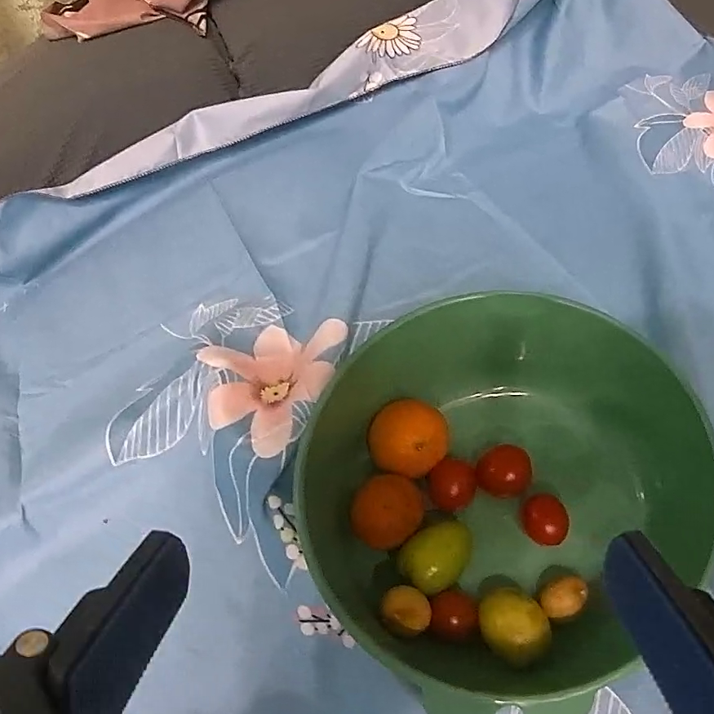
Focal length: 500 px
Set the gripper width for the red tomato near (503, 470): how wide is it? 31 mm
what's the real distance the red tomato near (503, 470) to the green bowl near (544, 374) 67 mm
